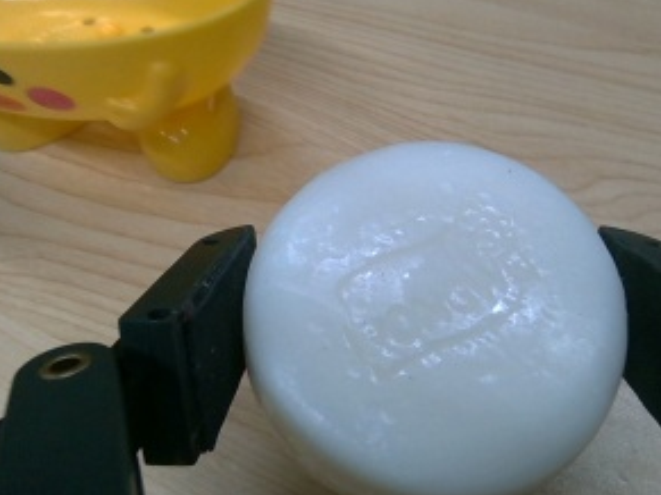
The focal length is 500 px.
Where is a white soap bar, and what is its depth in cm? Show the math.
Pixel: (434, 305)
Edge pixels: (246, 326), (625, 326)
Size in the image = 625 - 246 = 379 px
Physical size ≈ 5.9 cm
Distance = focal length · physical size / size in the image = 500 · 5.9 / 379 = 7.8 cm
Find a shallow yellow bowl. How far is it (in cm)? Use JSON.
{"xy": [64, 46], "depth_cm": 10.4}
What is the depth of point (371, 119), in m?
0.170
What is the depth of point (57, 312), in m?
0.134
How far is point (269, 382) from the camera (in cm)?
7.3
